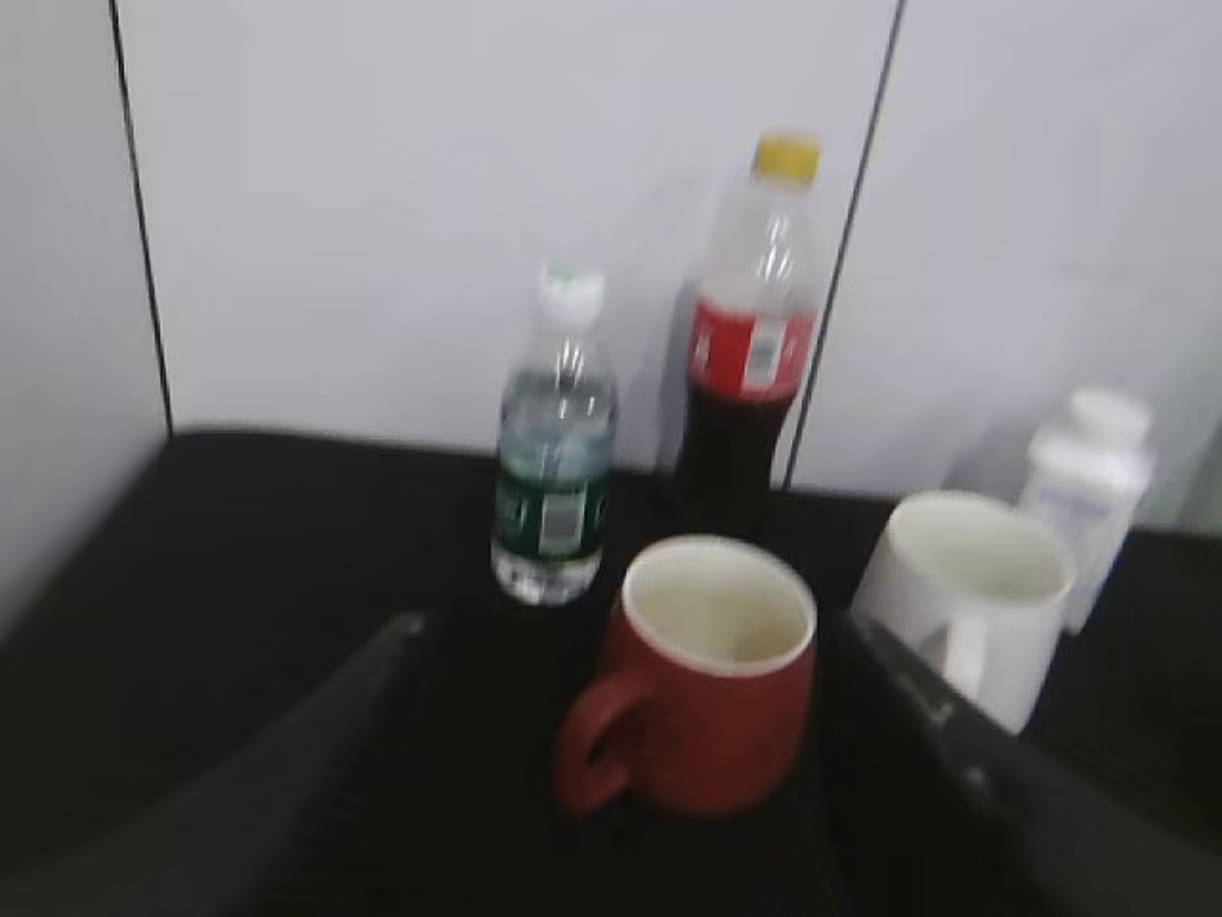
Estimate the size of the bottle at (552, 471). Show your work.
Actual span ≈ 17.0 cm
Opposite edges: (540, 602), (573, 269)
Span in the image = √((573 − 540)² + (602 − 269)²) = 335 px
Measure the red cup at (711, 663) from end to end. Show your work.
Actual span ≈ 11.5 cm
Opposite edges: (653, 802), (759, 550)
Span in the image = √((759 − 653)² + (802 − 550)²) = 273 px
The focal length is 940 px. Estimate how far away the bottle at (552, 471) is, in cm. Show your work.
Depth = focal length × actual span / span in the image = 940 × 17.0 / 335 = 47.7 cm
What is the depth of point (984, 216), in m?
0.53
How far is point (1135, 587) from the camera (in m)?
0.55
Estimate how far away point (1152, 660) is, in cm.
49.6
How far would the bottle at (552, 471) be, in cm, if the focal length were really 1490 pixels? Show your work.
Depth = focal length × actual span / span in the image = 1490 × 17.0 / 335 = 75.6 cm
